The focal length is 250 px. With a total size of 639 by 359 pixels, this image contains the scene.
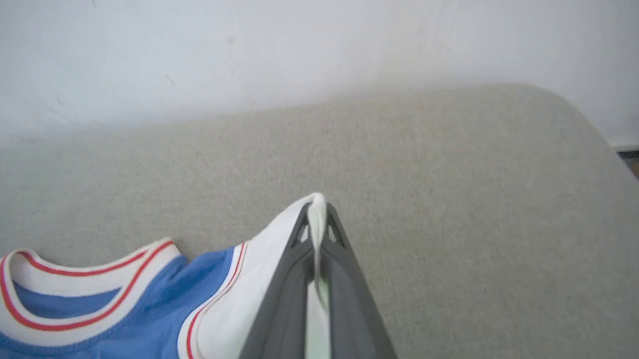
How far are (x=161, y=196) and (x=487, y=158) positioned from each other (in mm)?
327

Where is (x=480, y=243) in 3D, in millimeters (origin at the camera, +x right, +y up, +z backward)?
(129, -51, -192)

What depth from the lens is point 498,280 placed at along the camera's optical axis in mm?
176

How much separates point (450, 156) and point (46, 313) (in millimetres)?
377

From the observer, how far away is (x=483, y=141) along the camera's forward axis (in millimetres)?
248

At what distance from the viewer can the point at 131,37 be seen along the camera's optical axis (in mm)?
335

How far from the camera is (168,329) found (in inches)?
6.44

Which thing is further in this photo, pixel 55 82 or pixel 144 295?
pixel 55 82

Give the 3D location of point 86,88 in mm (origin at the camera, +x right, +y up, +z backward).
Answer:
(-395, 156, -407)

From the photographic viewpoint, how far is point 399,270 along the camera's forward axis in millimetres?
186

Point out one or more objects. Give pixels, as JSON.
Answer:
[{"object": "sleeve hem", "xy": [317, 208]}]

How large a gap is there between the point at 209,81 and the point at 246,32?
112 mm

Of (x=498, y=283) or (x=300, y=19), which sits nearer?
(x=498, y=283)

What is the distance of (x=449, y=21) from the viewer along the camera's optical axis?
0.324 metres

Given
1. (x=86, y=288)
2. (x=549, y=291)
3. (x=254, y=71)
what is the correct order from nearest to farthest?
(x=549, y=291) → (x=86, y=288) → (x=254, y=71)

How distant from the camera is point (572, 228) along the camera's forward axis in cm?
19.2

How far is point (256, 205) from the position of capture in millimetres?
229

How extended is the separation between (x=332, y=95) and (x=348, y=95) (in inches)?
1.09
